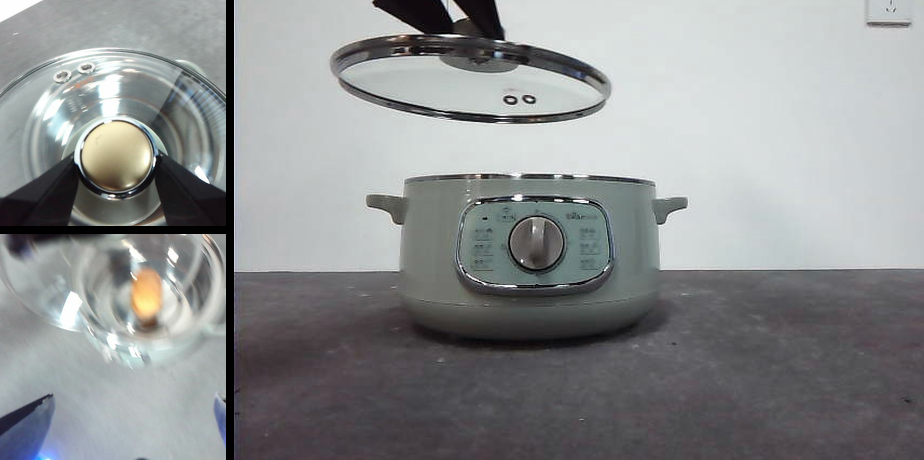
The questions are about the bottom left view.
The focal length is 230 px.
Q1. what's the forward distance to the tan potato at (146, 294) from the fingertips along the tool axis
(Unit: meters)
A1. The tan potato at (146, 294) lies ahead of the gripper tips, along the gripper axis, by 0.283 m.

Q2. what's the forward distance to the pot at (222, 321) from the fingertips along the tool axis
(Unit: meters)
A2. The pot at (222, 321) lies ahead of the gripper tips, along the gripper axis, by 0.354 m.

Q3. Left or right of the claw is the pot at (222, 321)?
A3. The lateral correction needed for the pot at (222, 321) is to the right.

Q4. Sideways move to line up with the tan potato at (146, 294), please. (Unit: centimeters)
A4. To line the gripper up with the tan potato at (146, 294), it needs to move 1.3 cm right.

